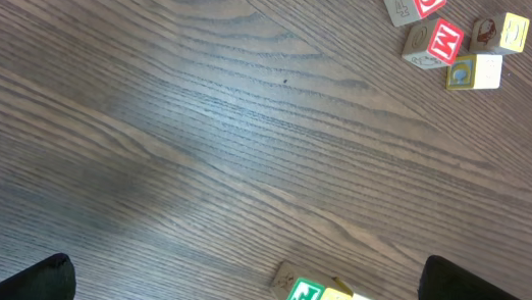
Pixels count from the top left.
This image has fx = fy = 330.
To reach the green block at (308, 290), does the pale block at (432, 44) need to go left or right, judging by the image? Return JSON.

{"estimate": "left"}

Is the whitish block at (498, 38) within 18 centimetres of the gripper's fingertips, taking the shortest straight path? Return JSON.

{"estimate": false}

To place the green block at (308, 290) at the pale block at (432, 44), would a person move it down or up in the picture? Return JSON.

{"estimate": "up"}

